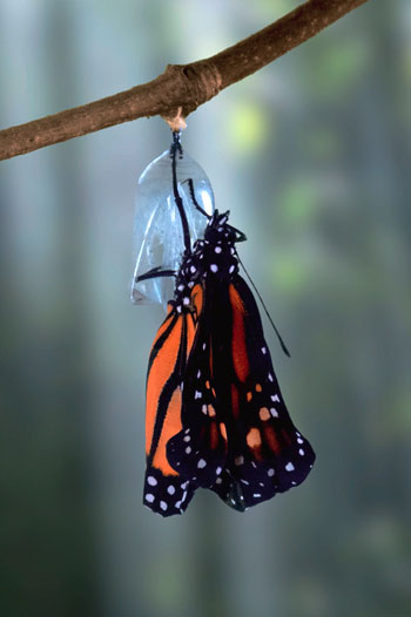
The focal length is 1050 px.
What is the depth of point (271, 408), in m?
0.16
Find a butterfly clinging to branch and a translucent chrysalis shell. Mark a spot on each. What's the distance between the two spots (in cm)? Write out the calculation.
Butterfly clinging to branch: at (214, 387), depth ≈ 16.2 cm
Translucent chrysalis shell: at (166, 223), depth ≈ 17.3 cm
Gap across the image ≈ 2.7 cm
Depth gap = 17.3 - 16.2 = 1.1 cm
Distance = √(gap across the image² + depth gap²) = √(2.7² + 1.1²) = 2.9 cm
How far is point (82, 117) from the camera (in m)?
0.15
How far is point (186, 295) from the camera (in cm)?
16.8
